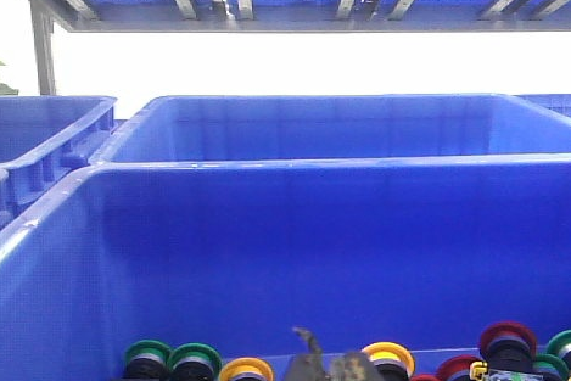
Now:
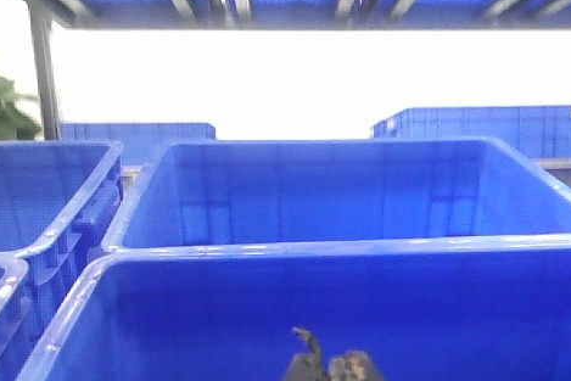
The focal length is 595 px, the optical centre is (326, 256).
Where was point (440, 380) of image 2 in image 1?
[454, 315]
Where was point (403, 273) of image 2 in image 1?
[414, 189]
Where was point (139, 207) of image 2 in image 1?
[131, 138]
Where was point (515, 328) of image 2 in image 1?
[536, 255]
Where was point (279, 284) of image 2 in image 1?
[280, 200]
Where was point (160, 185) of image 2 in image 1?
[155, 132]
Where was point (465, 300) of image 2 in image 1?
[482, 221]
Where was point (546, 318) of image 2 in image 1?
[569, 243]
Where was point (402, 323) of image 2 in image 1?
[413, 247]
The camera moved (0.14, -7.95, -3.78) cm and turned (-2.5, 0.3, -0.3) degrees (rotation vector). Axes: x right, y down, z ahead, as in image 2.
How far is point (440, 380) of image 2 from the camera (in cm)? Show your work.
Match in image 1: (454, 315)
Lens distortion: small
Corrected for the turn = (454, 315) rotated by (2.5, -0.3, 0.3) degrees = (450, 289)
Disparity in y = 289 - 380 = -91 px
Pixels from centre = 289 - 256 = 33 px
Depth = (focal length * move down - pixels from centre * move ahead) / disparity = (595 * (-7.95) - 33 * (-3.78)) / (-91) = (-4730.25 - (-124.74)) / (-91) = -4605.51 / (-91) = 50.6 cm
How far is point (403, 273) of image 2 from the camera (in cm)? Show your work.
Match in image 1: (414, 189)
Lens distortion: small
Corrected for the turn = (414, 189) rotated by (2.5, -0.3, 0.3) degrees = (412, 163)
Disparity in y = 163 - 273 = -110 px
Pixels from centre = 163 - 256 = -93 px
Depth = (focal length * move down - pixels from centre * move ahead) / disparity = (595 * (-7.95) - (-93) * (-3.78)) / (-110) = (-4730.25 - 351.54) / (-110) = -5081.79 / (-110) = 46.2 cm
